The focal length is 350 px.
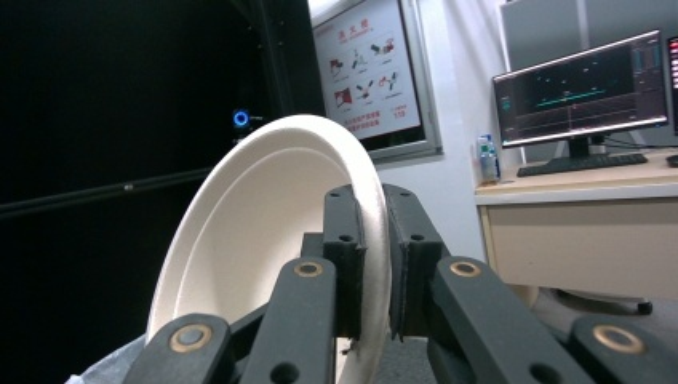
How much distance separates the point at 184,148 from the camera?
1.34 m

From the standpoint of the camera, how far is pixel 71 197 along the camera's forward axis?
105.4cm

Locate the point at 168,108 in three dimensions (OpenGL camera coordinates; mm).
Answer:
(-637, 321, -1306)

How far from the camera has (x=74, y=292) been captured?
104.8 centimetres

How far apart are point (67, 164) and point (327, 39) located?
1.19 meters

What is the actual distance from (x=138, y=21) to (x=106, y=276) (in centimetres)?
89.4

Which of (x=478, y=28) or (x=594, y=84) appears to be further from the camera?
(x=478, y=28)

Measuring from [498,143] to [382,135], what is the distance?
1.873 ft

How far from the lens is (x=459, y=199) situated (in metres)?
1.47

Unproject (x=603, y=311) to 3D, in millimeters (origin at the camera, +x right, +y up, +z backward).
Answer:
(1246, -553, -1609)

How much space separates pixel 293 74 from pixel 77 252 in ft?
3.53

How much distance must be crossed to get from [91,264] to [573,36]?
2.24 metres

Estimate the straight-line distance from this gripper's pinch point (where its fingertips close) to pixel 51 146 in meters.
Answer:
1.27

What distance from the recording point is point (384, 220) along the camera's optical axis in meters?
0.10

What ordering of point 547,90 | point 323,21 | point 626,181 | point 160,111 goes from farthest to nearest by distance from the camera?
point 323,21 > point 547,90 > point 160,111 > point 626,181

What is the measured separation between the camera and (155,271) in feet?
4.06

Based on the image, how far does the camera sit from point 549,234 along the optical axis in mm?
1293

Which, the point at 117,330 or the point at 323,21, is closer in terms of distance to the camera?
the point at 117,330

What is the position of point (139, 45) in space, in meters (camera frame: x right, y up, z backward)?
(-0.709, 0.530, -1.237)

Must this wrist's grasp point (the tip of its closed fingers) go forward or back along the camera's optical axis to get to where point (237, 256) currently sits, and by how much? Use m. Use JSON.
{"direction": "forward", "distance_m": 0.102}

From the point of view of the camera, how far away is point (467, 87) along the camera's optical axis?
4.739ft

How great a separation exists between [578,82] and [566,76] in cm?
5.2

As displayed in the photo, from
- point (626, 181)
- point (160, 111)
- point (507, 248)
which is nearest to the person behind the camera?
point (626, 181)

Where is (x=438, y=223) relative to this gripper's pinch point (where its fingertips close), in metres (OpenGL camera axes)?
(0.448, -0.127, -1.447)

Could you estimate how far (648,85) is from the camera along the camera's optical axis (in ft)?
4.31

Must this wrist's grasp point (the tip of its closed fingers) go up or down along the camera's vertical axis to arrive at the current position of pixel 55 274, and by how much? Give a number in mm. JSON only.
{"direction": "down", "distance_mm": 232}

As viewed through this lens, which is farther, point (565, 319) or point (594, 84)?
point (565, 319)
